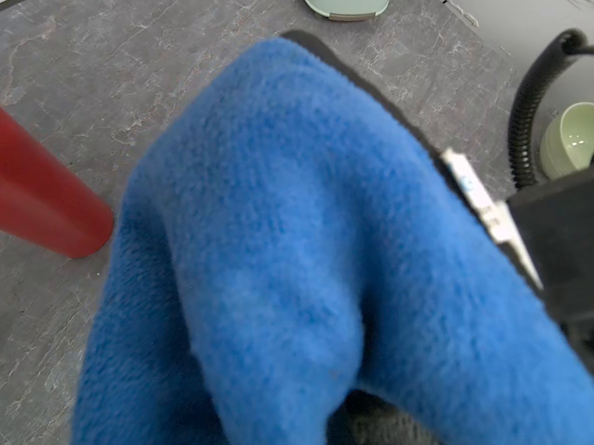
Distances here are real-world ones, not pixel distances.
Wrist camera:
<question>distance the spot at pixel [477, 90] and the spot at pixel [476, 86]</question>
<answer>approx. 0.7 cm</answer>
<question>Is the spot at pixel [90, 75] farther from the camera than the spot at pixel [246, 135], or is it the other way around?</question>
<answer>the spot at pixel [90, 75]</answer>
<question>Report the depth difference of the spot at pixel [476, 86] with respect to the spot at pixel [371, 386].</question>
<answer>approx. 42.6 cm</answer>
<question>The spot at pixel [60, 28] or the spot at pixel [477, 90]: which one is nearer the camera?</question>
<answer>the spot at pixel [60, 28]</answer>
<question>I need the actual distance from the spot at pixel [60, 28] to the spot at pixel [90, 75], not the on-screen one.</question>
<answer>approx. 7.8 cm</answer>
